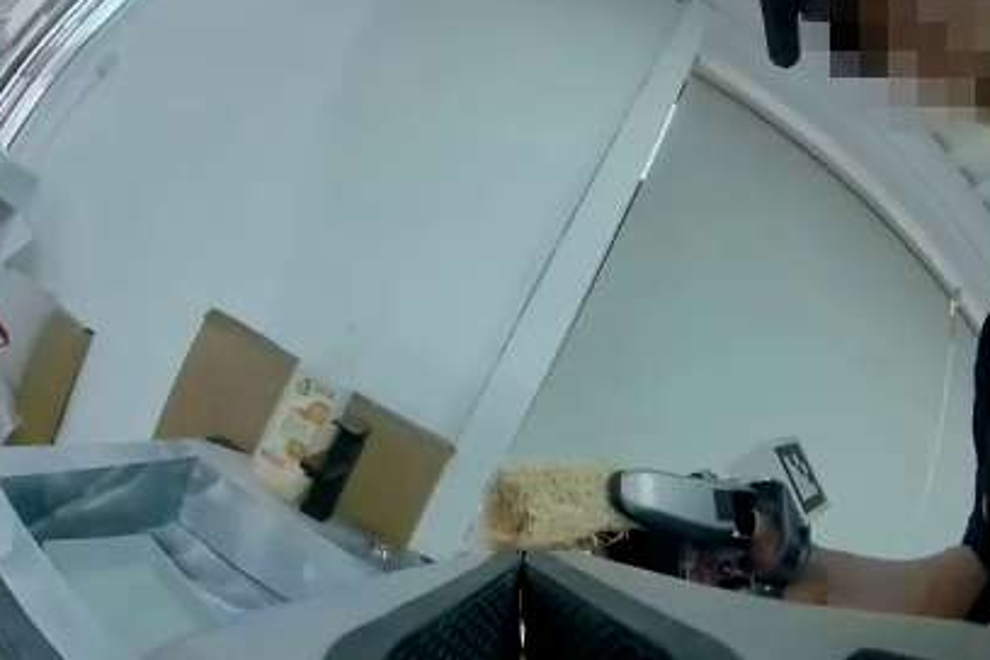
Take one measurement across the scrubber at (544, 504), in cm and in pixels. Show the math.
Actual span: about 6.6 cm
Edges: (484, 503), (610, 506)
Span in pixels = sqrt((610 - 484)^2 + (506 - 503)^2) = 126 px
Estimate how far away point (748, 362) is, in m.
1.028
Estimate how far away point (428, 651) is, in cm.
6.4
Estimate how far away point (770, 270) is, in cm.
107.6
